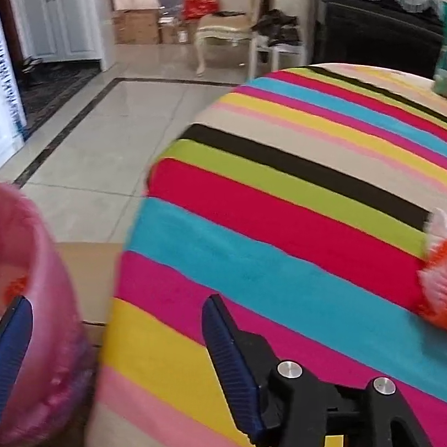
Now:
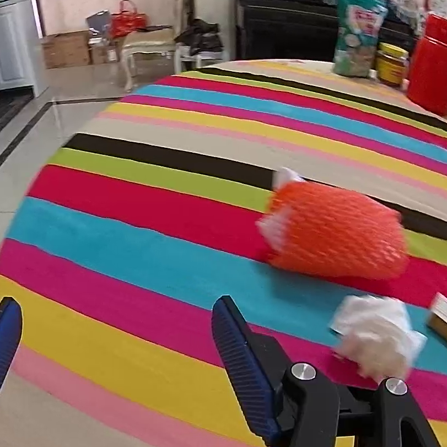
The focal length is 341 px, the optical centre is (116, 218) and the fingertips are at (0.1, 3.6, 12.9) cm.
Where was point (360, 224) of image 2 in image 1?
out of view
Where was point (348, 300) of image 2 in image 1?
out of view
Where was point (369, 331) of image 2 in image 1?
out of view
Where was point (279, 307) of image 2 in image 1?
[426, 366]
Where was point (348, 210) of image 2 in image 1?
out of view
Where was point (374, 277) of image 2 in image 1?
out of view
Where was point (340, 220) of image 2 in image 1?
out of view
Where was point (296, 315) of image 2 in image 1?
[440, 376]
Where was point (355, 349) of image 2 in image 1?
out of view
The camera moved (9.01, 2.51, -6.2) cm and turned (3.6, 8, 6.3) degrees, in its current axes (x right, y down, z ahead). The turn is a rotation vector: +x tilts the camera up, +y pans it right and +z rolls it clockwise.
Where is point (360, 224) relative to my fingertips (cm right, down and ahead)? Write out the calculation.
In image 1: out of view, so can't triangulate
Depth by eye: about 20.9 cm
Right of the camera: about 18.4 cm
Down from the camera: about 0.4 cm
Offset = (right, down, depth) - fingertips = (18.4, 0.4, 20.9) - (0.1, 3.6, 12.9) = (18.3, -3.2, 8.0) cm
Between the fingers? no
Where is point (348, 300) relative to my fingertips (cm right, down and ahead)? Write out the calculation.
In image 1: out of view, so can't triangulate
Depth by eye: about 20.7 cm
Right of the camera: about 17.4 cm
Down from the camera: about 6.1 cm
Offset = (right, down, depth) - fingertips = (17.4, 6.1, 20.7) - (0.1, 3.6, 12.9) = (17.3, 2.5, 7.8) cm
Between the fingers? no
